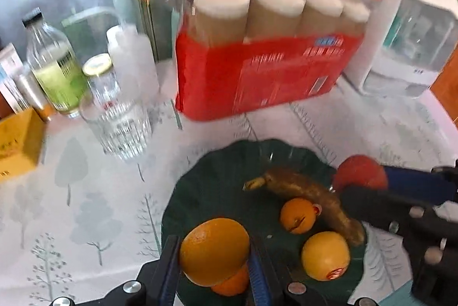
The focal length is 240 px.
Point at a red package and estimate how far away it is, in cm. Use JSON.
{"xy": [251, 60], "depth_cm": 24.2}
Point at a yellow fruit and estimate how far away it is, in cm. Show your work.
Pixel: (212, 253)
Edges: (183, 271), (246, 231)
Apparent size = sqrt((246 - 183)^2 + (271 - 231)^2) = 75 px
Real size ≈ 3.5 cm
Depth = focal length * real size / apparent size = 240 * 3.5 / 75 = 11.2 cm
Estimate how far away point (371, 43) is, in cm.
28.2
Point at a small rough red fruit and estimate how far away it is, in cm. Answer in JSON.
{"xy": [359, 170], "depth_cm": 11.0}
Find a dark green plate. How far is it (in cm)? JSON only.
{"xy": [208, 191], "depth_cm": 28.6}
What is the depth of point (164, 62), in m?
0.420
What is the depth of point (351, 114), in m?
0.362
